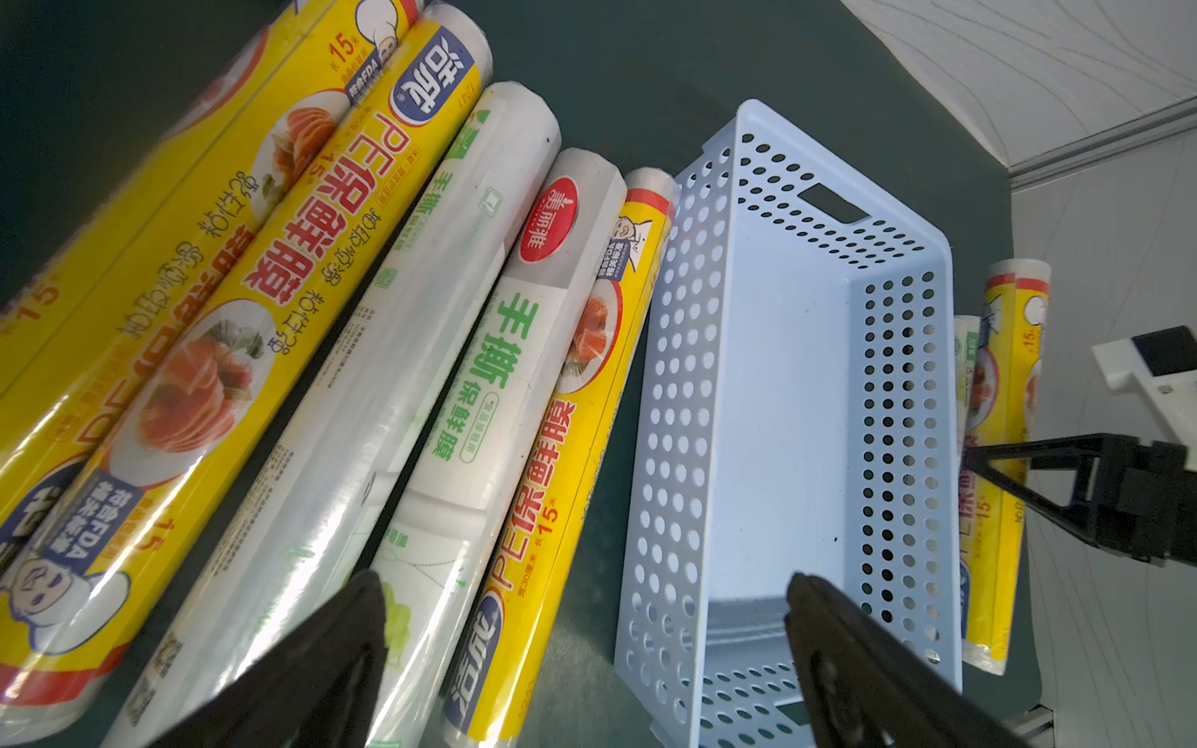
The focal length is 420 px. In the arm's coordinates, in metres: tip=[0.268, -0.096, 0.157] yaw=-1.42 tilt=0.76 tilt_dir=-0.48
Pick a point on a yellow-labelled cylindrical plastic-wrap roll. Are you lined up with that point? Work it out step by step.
Yellow-labelled cylindrical plastic-wrap roll: pixel (97, 562)
Going straight down, the gripper lands at: (475, 511)
Error right in the picture ~ -0.119 m
Error up in the picture ~ -0.004 m
Picture right, in the arm's axes = (cos(yaw), sin(yaw)) = (cos(-1.42), sin(-1.42)) = (0.150, -0.989)
Picture up, in the arm's axes = (-sin(yaw), cos(yaw)) = (0.989, 0.150)
Move = error right * picture right + error up * picture up = -0.119 * (0.150, -0.989) + (-0.004) * (0.989, 0.150) = (-0.022, 0.117) m
Goal = tip + move = (0.268, -0.096) + (-0.022, 0.117) = (0.246, 0.021) m
Distance to move = sqrt((-0.022)**2 + 0.117**2) = 0.119 m
Lined up (within 0.02 m)? 0.119 >= 0.02, so no
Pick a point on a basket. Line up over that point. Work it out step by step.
Basket: pixel (795, 447)
Going straight down, the gripper lands at: (475, 511)
Error right in the picture ~ 0.280 m
Error up in the picture ~ 0.015 m
Picture right, in the arm's axes = (cos(yaw), sin(yaw)) = (cos(-1.42), sin(-1.42)) = (0.150, -0.989)
Picture up, in the arm's axes = (-sin(yaw), cos(yaw)) = (0.989, 0.150)
Move = error right * picture right + error up * picture up = 0.280 * (0.150, -0.989) + 0.015 * (0.989, 0.150) = (0.057, -0.275) m
Goal = tip + move = (0.268, -0.096) + (0.057, -0.275) = (0.325, -0.371) m
Distance to move = sqrt(0.057**2 + (-0.275)**2) = 0.281 m
Lined up to begin with (within 0.02 m)? 0.281 >= 0.02, so no
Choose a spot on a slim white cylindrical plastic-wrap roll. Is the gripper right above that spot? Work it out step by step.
Slim white cylindrical plastic-wrap roll: pixel (288, 549)
Going straight down, the gripper lands at: (475, 511)
Error right in the picture ~ -0.068 m
Error up in the picture ~ -0.006 m
Picture right, in the arm's axes = (cos(yaw), sin(yaw)) = (cos(-1.42), sin(-1.42)) = (0.150, -0.989)
Picture up, in the arm's axes = (-sin(yaw), cos(yaw)) = (0.989, 0.150)
Move = error right * picture right + error up * picture up = -0.068 * (0.150, -0.989) + (-0.006) * (0.989, 0.150) = (-0.016, 0.066) m
Goal = tip + move = (0.268, -0.096) + (-0.016, 0.066) = (0.252, -0.030) m
Distance to move = sqrt((-0.016)**2 + 0.066**2) = 0.068 m
Lined up (within 0.02 m)? 0.068 >= 0.02, so no
